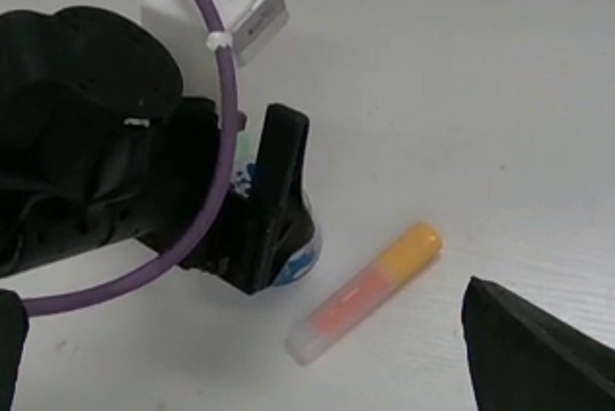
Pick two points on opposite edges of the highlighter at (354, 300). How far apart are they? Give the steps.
Real span ≈ 12.3 cm
Endpoints: (290, 354), (436, 232)
Span in pixels = √((436 − 290)² + (354 − 232)²) = 190 px
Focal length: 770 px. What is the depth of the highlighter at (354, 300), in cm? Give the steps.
Depth = focal length × real span ÷ span in pixels = 770 × 12.3 ÷ 190 = 49.8 cm
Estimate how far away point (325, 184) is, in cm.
54.7
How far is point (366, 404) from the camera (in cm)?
47.6
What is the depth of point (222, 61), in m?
0.345
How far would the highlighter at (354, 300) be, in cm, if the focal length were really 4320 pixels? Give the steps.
Depth = focal length × real span ÷ span in pixels = 4320 × 12.3 ÷ 190 = 279.7 cm
